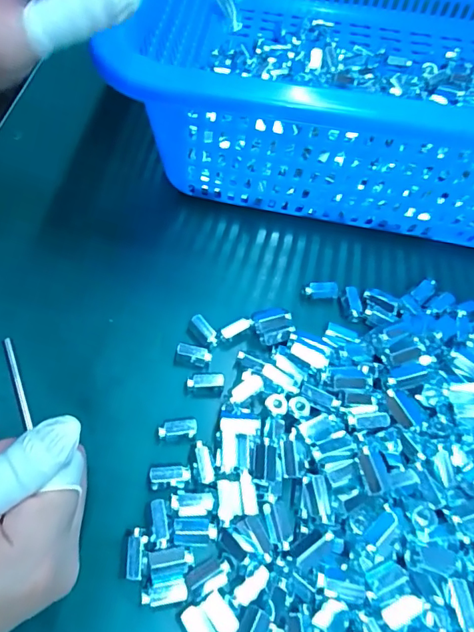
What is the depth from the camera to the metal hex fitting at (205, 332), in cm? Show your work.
Edge pixels: (191, 317), (215, 344)
True span parallel to the image plane ≈ 2.3 cm
Span in the image = √((215 - 191)² + (344 - 317)²) = 36 px
Focal length ≈ 470 px
Distance from the camera = focal length · true span / span in the image = 470 · 2.3 / 36 = 30.0 cm
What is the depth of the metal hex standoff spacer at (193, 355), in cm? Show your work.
Edge pixels: (175, 352), (211, 359)
True span parallel to the image plane ≈ 2.2 cm
Span in the image = √((211 - 175)² + (359 - 352)²) = 37 px
Distance from the camera = focal length · true span / span in the image = 470 · 2.2 / 37 = 27.9 cm
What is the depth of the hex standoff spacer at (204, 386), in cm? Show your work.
Edge pixels: (185, 383), (224, 385)
True span parallel to the image plane ≈ 2.3 cm
Span in the image = √((224 - 185)² + (385 - 383)²) = 39 px
Distance from the camera = focal length · true span / span in the image = 470 · 2.3 / 39 = 27.7 cm
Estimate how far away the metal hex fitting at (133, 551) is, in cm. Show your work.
Edge pixels: (137, 527), (133, 581)
True span parallel to the image plane ≈ 2.6 cm
Span in the image = √((137 - 133)² + (581 - 527)²) = 54 px
Distance from the camera = focal length · true span / span in the image = 470 · 2.6 / 54 = 22.6 cm
